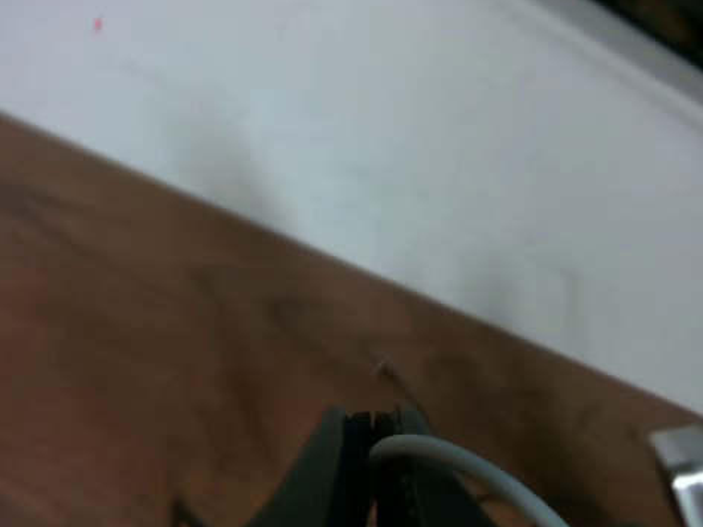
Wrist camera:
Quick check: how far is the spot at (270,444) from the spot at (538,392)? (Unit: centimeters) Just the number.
37.3
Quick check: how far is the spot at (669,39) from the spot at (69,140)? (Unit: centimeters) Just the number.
62.5
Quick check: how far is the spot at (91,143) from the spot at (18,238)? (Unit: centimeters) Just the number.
14.0
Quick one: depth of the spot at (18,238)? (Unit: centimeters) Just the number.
48.2
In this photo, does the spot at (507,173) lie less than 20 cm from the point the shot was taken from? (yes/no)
no
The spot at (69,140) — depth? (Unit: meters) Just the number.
0.563
